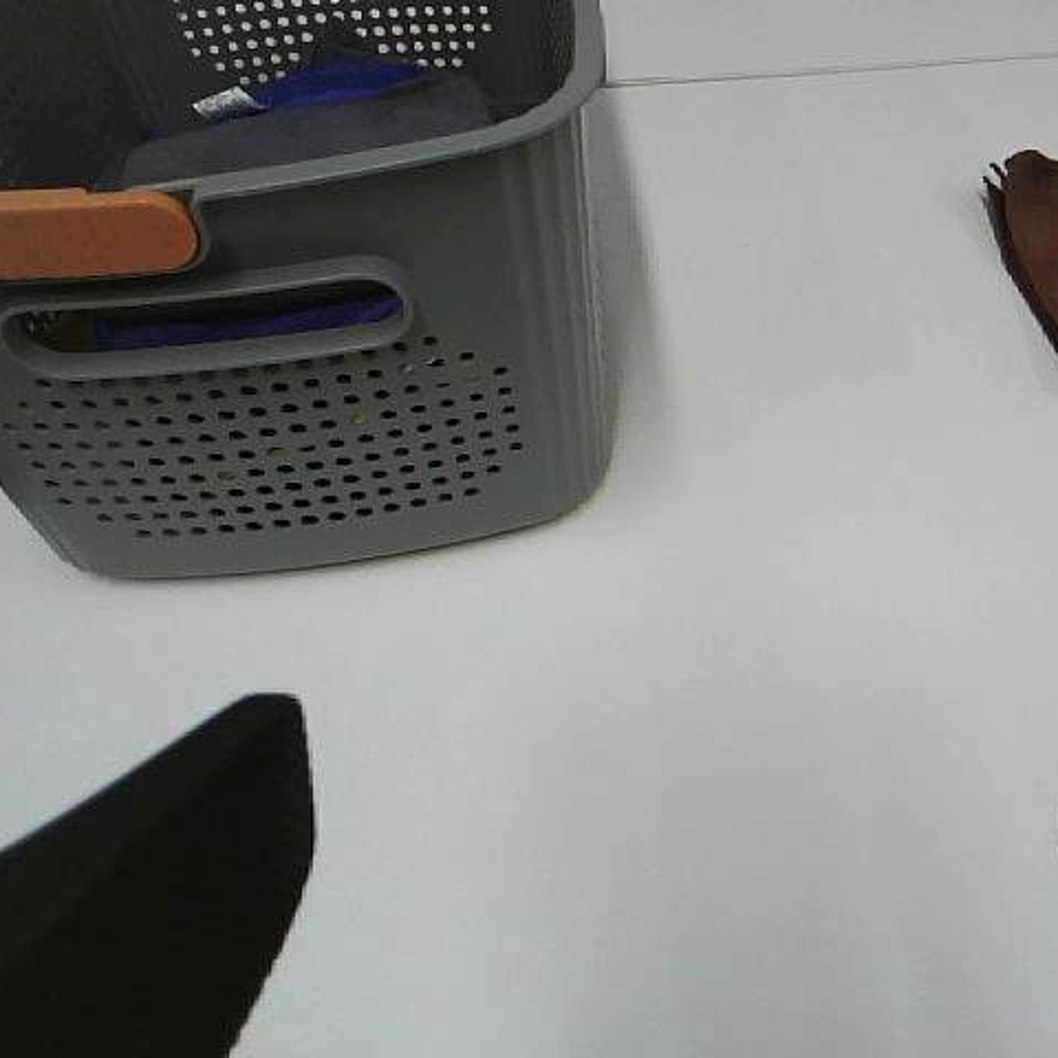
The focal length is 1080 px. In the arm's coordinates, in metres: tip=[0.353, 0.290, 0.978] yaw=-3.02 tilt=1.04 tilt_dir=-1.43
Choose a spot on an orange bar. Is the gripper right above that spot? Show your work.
Orange bar: at (91, 232)
Spot straight below the gripper: below the image
Error right in the image ≈ -0.157 m
Error up in the image ≈ 0.178 m
Image right, in the arm's axes = (cos(yaw), sin(yaw)) = (cos(-3.02), sin(-3.02)) = (-0.993, -0.121)
Image up, in the arm's axes = (-sin(yaw), cos(yaw)) = (0.121, -0.993)
Move = error right × image right + error up × image up = -0.157 × (-0.993, -0.121) + 0.178 × (0.121, -0.993) = (0.177, -0.158) m
Target = tip + move = (0.353, 0.290) + (0.177, -0.158) = (0.530, 0.132) m
Length of the move = √(0.177² + (-0.158)²) = 0.237 m
Lined up (within 0.02 m)? 0.237 ≥ 0.02, so no
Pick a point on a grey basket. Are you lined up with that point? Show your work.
Grey basket: at (322, 441)
Spot straight below the gripper: below the image
Error right in the image ≈ -0.128 m
Error up in the image ≈ 0.192 m
Image right, in the arm's axes = (cos(yaw), sin(yaw)) = (cos(-3.02), sin(-3.02)) = (-0.993, -0.121)
Image up, in the arm's axes = (-sin(yaw), cos(yaw)) = (0.121, -0.993)
Move = error right × image right + error up × image up = -0.128 × (-0.993, -0.121) + 0.192 × (0.121, -0.993) = (0.150, -0.175) m
Target = tip + move = (0.353, 0.290) + (0.150, -0.175) = (0.503, 0.115) m
Length of the move = √(0.150² + (-0.175)²) = 0.230 m
Lined up (within 0.02 m)? 0.230 ≥ 0.02, so no
